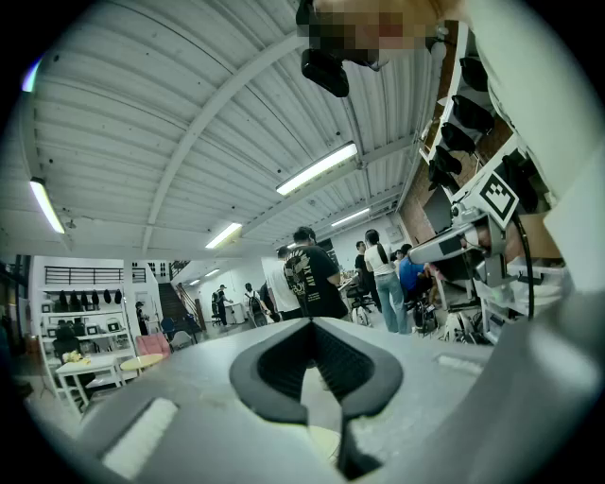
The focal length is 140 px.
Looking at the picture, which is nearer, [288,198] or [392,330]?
[392,330]

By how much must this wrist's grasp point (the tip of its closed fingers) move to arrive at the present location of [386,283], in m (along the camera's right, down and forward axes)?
(1.071, 0.477, 1.617)

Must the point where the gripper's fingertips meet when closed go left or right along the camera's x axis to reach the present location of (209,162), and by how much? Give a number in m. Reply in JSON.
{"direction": "left", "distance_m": 1.210}

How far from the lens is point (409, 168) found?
2301mm

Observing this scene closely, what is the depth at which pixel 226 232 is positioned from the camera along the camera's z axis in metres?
2.50

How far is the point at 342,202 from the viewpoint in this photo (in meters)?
3.68

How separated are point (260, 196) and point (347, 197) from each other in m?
2.14

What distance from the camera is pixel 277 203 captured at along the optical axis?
289.9 cm

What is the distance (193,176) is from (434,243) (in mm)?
2364

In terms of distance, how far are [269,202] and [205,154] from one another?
5.092ft

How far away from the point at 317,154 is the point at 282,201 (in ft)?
4.02

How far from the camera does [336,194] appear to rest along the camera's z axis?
3173 mm

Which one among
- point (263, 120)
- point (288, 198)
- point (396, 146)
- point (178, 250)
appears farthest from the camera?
point (178, 250)

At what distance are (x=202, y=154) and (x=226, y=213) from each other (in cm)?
144.8

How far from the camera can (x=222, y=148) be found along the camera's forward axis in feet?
4.48

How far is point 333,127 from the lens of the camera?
1500mm

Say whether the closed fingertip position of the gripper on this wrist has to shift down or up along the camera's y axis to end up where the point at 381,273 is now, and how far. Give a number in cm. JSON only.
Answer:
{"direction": "down", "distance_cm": 35.2}

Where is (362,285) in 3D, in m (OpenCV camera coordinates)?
(1.368, 0.996, 3.214)

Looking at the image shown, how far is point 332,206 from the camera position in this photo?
372.8 centimetres

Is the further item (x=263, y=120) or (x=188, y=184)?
(x=188, y=184)

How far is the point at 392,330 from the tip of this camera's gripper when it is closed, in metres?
2.43

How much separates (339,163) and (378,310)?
3070 millimetres

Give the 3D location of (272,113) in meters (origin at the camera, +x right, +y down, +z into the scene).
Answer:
(-0.339, -1.357, 1.172)

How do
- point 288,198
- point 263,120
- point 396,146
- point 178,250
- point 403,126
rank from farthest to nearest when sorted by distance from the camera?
point 178,250
point 288,198
point 396,146
point 403,126
point 263,120

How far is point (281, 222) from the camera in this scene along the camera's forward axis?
376.6 centimetres

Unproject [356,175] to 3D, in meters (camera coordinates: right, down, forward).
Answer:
(1.053, -1.393, 2.666)

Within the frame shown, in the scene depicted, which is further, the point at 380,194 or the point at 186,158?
the point at 380,194
